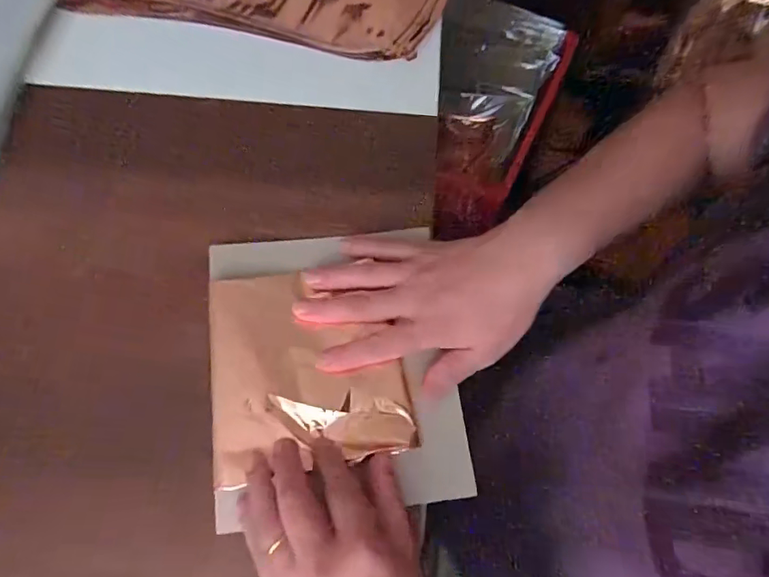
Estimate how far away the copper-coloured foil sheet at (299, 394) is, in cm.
33.6
